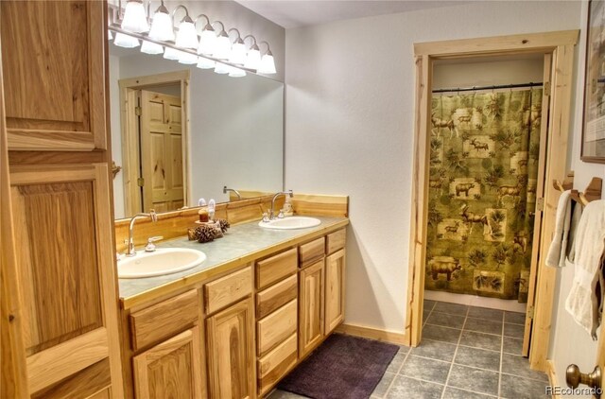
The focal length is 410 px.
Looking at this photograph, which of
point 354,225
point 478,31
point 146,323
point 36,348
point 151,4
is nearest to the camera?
point 36,348

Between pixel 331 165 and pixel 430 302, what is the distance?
170 centimetres

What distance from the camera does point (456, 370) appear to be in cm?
257

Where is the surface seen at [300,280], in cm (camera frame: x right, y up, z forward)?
(-1, -47, 240)

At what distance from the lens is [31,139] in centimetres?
94

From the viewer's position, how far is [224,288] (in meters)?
1.76

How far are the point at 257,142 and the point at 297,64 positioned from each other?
0.67 m

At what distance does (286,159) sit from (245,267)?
1.44 metres

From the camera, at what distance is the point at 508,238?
352cm

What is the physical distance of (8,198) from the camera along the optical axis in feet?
2.55

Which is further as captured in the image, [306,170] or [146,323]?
[306,170]

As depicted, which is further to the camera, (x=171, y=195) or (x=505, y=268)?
(x=505, y=268)

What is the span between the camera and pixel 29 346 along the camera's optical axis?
3.16 ft

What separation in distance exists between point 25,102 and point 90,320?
567 mm

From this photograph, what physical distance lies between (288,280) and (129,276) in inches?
38.4

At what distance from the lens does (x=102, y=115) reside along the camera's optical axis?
1.09 metres

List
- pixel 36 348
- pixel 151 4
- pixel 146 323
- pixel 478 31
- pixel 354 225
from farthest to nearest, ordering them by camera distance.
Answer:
pixel 354 225
pixel 478 31
pixel 151 4
pixel 146 323
pixel 36 348

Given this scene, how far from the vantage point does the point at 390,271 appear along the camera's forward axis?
9.70ft

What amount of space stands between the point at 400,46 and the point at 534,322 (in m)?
2.00

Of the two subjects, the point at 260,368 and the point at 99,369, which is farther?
the point at 260,368

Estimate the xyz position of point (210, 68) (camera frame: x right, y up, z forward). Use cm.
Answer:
(-55, 79, 247)

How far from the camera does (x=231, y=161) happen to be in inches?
109

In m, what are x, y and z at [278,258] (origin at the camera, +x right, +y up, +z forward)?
(-0.13, -0.31, 2.15)
